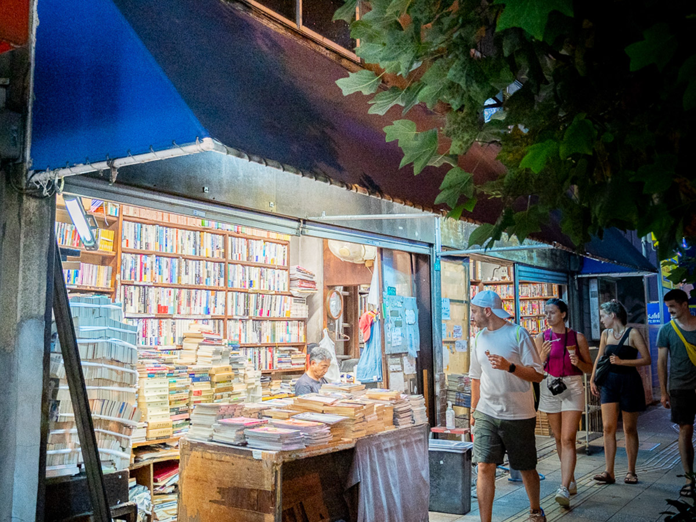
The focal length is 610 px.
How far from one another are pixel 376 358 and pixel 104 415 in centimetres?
360

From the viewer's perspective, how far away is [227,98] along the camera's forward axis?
3.38 meters

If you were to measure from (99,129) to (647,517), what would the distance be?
584cm

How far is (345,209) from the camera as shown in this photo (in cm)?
695

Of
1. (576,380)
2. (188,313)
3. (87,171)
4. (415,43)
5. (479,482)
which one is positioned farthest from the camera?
(188,313)

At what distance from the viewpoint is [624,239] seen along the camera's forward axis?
11727mm

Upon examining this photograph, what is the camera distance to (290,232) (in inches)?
241

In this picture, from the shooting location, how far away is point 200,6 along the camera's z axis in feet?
13.3

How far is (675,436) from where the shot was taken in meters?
10.2

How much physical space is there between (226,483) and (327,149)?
2.48 m

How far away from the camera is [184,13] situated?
3.81 m

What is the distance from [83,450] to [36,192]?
1655 millimetres

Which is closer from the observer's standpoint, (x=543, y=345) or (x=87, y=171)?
(x=87, y=171)

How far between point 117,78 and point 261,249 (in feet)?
23.6

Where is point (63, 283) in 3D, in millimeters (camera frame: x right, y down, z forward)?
(-1855, 149, 4004)

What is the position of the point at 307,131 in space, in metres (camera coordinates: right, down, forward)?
(-0.26, -0.83, 3.96)

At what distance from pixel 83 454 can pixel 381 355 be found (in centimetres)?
425

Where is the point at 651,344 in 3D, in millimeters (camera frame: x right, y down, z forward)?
(7243, 2003, 14680)

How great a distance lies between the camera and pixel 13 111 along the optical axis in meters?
3.67

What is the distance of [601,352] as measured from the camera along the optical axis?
7.40 meters

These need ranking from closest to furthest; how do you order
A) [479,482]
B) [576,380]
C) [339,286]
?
[479,482] → [576,380] → [339,286]

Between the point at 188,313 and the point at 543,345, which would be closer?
the point at 543,345
